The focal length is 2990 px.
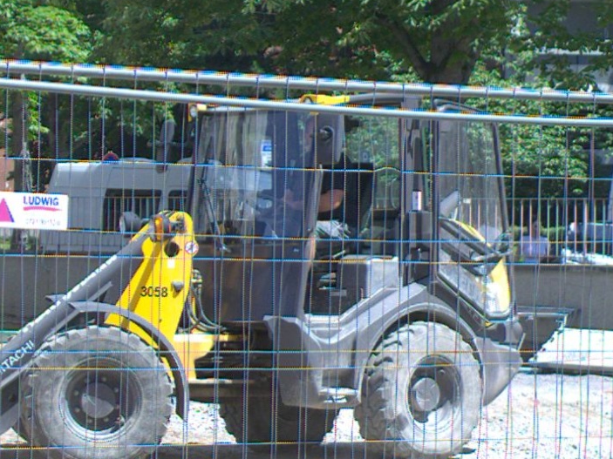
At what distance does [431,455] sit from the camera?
64.5 ft

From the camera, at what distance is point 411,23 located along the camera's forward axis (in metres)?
41.0

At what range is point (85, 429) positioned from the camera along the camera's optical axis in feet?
61.5

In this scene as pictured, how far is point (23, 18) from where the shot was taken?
4686 centimetres

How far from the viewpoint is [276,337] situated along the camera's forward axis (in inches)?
783

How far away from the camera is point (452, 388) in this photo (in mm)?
20010

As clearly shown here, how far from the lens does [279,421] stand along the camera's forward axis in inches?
813

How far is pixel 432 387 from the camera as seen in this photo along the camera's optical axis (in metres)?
19.8

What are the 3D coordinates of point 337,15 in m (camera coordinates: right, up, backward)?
(0.43, 2.93, -41.25)

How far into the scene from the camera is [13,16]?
47352 mm
